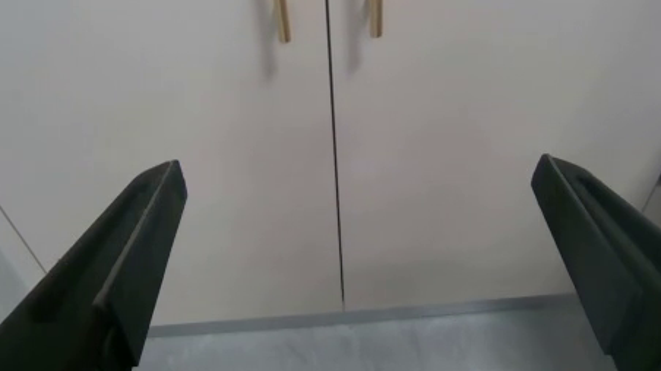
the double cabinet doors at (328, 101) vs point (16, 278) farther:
Point (16, 278)
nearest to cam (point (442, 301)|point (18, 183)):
Point (18, 183)
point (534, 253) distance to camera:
0.658 meters
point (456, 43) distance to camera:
0.448 meters
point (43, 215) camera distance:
0.537 meters
